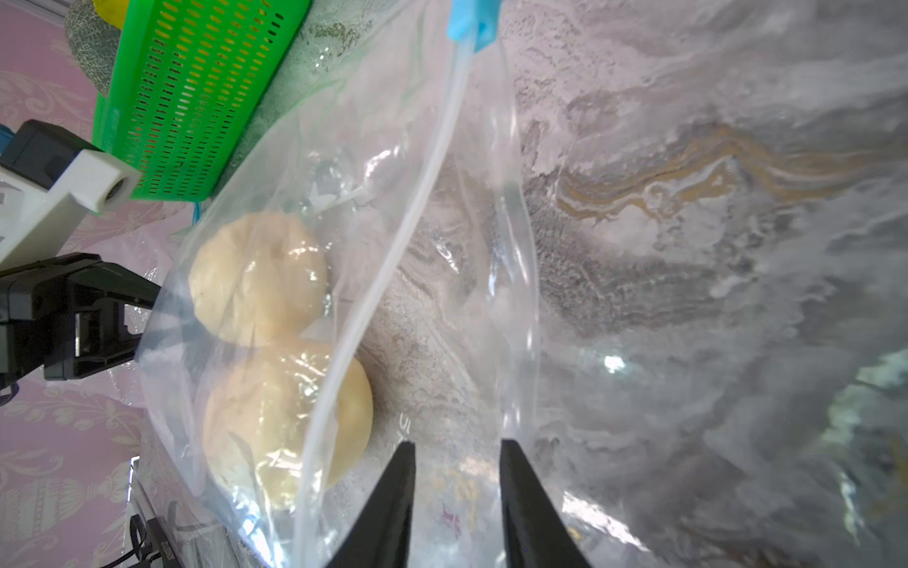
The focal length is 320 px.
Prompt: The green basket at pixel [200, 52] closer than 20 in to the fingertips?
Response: yes

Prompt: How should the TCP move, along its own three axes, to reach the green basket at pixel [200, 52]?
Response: left: 8.1 in; up: 4.9 in; forward: 9.3 in

